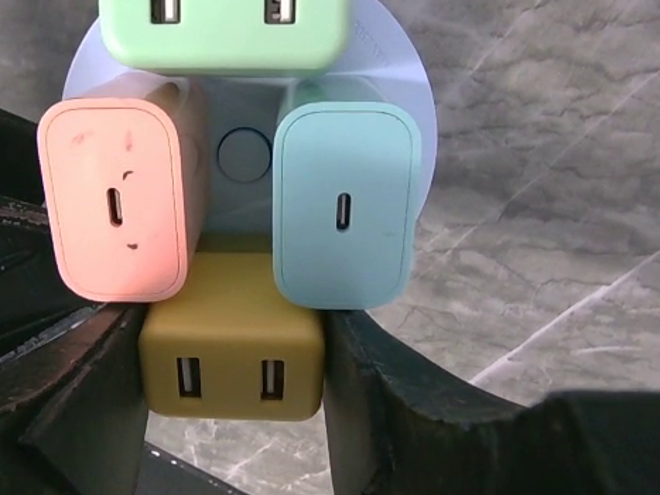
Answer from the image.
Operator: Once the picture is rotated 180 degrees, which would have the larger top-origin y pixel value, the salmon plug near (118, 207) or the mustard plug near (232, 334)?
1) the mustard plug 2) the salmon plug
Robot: 2
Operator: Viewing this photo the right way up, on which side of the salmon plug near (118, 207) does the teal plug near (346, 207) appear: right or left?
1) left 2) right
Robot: 2
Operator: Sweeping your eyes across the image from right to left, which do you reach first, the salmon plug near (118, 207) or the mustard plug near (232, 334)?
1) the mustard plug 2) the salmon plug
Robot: 1
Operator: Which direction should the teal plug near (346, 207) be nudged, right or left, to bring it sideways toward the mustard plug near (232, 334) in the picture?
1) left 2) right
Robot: 1
